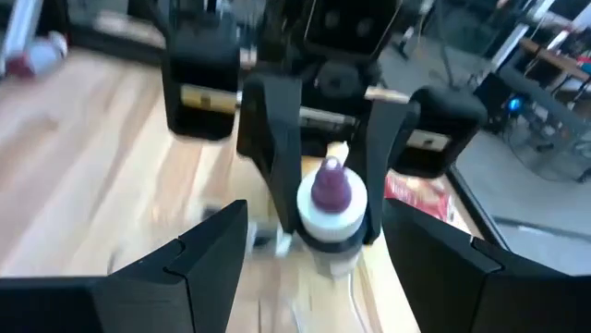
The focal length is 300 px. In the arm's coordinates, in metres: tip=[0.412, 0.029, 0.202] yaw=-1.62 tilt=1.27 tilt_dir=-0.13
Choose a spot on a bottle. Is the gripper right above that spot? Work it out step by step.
Bottle: at (329, 208)
Going straight down, the gripper lands at: (323, 214)
Gap right in the picture ≈ 0.002 m
Gap up in the picture ≈ 0.002 m
Picture right, in the arm's axes = (cos(yaw), sin(yaw)) = (cos(-1.62), sin(-1.62)) = (-0.049, -0.999)
Picture up, in the arm's axes = (-sin(yaw), cos(yaw)) = (0.999, -0.049)
Move = gap right × picture right + gap up × picture up = 0.002 × (-0.049, -0.999) + 0.002 × (0.999, -0.049) = (0.002, -0.002) m
Target = tip + move = (0.412, 0.029) + (0.002, -0.002) = (0.414, 0.027) m
Distance to move = √(0.002² + (-0.002)²) = 0.003 m
Lined up (within 0.02 m)? 0.003 < 0.02, so yes
